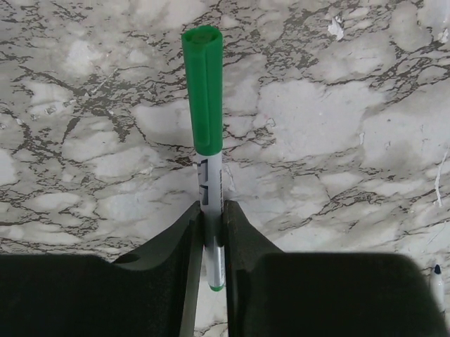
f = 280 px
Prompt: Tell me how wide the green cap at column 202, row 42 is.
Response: 1.0 cm

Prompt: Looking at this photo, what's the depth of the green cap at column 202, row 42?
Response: 7.5 cm

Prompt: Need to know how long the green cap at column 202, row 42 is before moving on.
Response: 4.1 cm

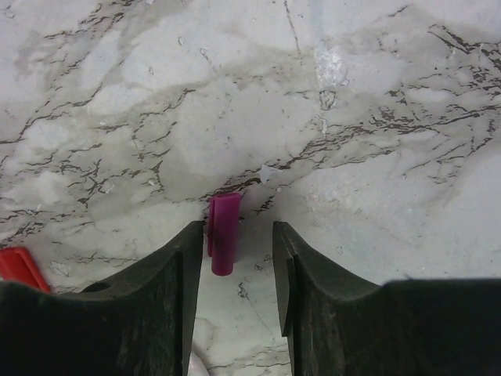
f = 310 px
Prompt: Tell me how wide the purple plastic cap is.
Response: 1.4 cm

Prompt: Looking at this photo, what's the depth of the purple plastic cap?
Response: 14.6 cm

